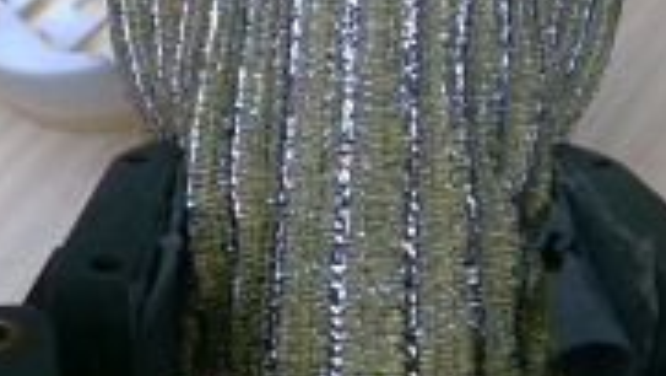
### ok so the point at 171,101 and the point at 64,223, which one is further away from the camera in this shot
the point at 64,223

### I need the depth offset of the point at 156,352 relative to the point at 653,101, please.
about -10.5 cm

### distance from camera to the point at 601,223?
about 8.5 cm

